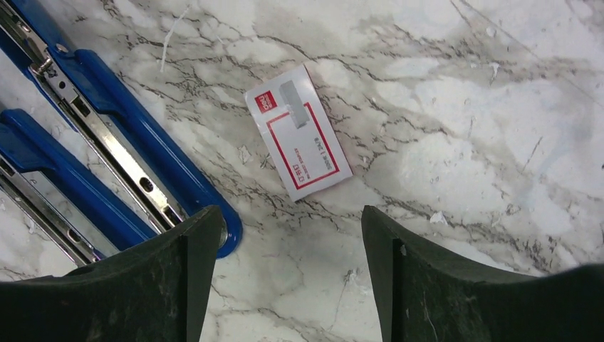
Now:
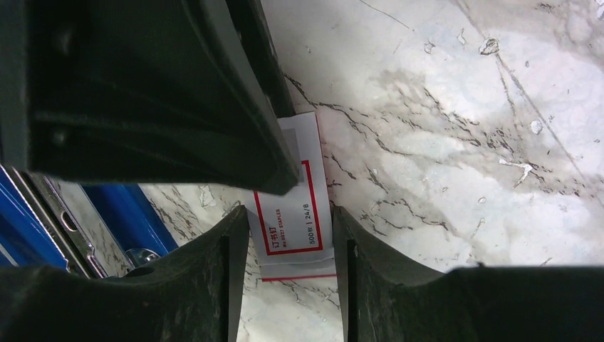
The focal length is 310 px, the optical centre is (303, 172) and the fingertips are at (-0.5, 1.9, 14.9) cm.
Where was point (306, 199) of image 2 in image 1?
[315, 134]
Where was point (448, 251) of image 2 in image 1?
[452, 152]
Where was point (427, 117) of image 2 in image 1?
[403, 46]
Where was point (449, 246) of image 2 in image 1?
[452, 148]
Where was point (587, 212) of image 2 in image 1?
[557, 90]
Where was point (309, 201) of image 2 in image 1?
[318, 134]
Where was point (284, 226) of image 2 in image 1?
[304, 161]
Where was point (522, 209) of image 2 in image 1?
[503, 101]
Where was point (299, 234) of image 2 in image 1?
[318, 164]
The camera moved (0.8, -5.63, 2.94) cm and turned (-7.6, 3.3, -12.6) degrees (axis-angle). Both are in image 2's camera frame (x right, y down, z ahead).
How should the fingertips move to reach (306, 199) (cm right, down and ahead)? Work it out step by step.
Same point in image 1: (315, 134)
Lens distortion: small
Without the rotation = (315, 134) rotated by (7.6, -3.3, 12.6) degrees = (310, 93)
Parallax in y = 93 - 199 = -106 px
Pixels from centre = 93 - 172 = -79 px
Depth = (focal length · move down - pixels from centre · move ahead) / parallax = (310 · (-5.63) - (-79) · 2.94) / (-106) = (-1745.3 - (-232.26)) / (-106) = -1513.04 / (-106) = 14.3 cm
Right of the camera = (x - centre x) · depth / focal length = (306 - 303) · 14.3 / 310 = 0.1 cm
Down from the camera = (y - centre y) · depth / focal length = (199 - 172) · 14.3 / 310 = 1.2 cm
Offset = (right, down, depth) - fingertips = (0.1, 1.2, 14.3) - (-0.5, 1.9, 14.9) = (0.6, -0.7, -0.6) cm
Between the fingers? yes
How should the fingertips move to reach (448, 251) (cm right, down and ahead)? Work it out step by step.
Same point in image 1: (452, 152)
Lens distortion: small
Without the rotation = (452, 152) rotated by (7.6, -3.3, 12.6) degrees = (437, 142)
Parallax in y = 142 - 251 = -109 px
Pixels from centre = 142 - 172 = -30 px
Depth = (focal length · move down - pixels from centre · move ahead) / parallax = (310 · (-5.63) - (-30) · 2.94) / (-109) = (-1745.3 - (-88.2)) / (-109) = -1657.1 / (-109) = 15.2 cm
Right of the camera = (x - centre x) · depth / focal length = (448 - 303) · 15.2 / 310 = 7.1 cm
Down from the camera = (y - centre y) · depth / focal length = (251 - 172) · 15.2 / 310 = 3.9 cm
Offset = (right, down, depth) - fingertips = (7.1, 3.9, 15.2) - (-0.5, 1.9, 14.9) = (7.6, 2.0, 0.3) cm
Between the fingers? no
